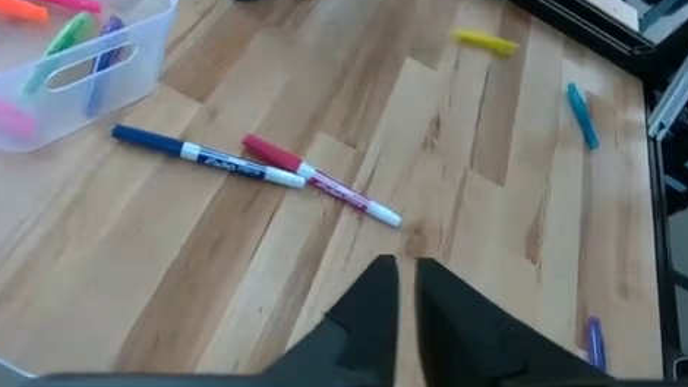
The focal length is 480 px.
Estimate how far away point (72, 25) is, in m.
0.34
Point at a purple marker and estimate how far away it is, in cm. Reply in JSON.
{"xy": [596, 342], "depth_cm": 39.3}
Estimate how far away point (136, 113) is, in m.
0.34
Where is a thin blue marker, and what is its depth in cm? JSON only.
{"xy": [131, 135], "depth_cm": 32.3}
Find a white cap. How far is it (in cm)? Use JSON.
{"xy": [378, 211], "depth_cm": 37.2}
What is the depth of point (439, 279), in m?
0.09
